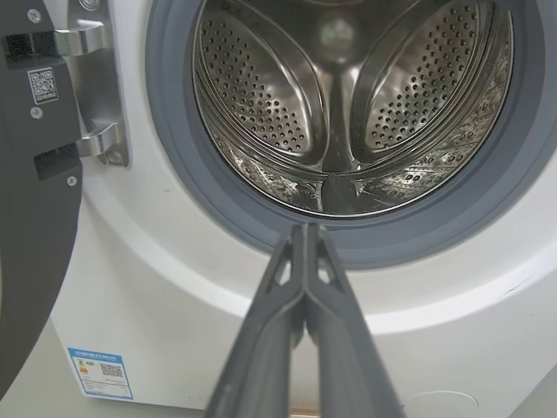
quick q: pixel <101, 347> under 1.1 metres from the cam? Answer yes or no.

Yes

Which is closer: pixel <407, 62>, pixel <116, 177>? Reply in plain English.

Pixel <116, 177>, I think.

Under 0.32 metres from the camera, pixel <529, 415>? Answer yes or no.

No

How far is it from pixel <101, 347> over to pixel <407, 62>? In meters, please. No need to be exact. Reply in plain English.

About 0.64 metres apart.

